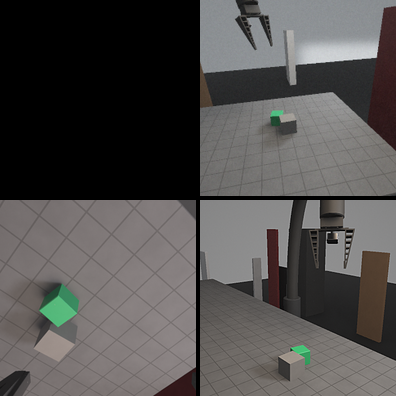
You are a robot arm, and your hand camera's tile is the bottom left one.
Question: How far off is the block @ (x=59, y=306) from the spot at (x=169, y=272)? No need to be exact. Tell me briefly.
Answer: Roughly 18 centimetres in a straight line.

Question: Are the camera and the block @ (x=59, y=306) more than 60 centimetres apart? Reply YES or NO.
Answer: NO

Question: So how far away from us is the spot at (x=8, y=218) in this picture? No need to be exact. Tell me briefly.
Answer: Close to 31 centimetres.

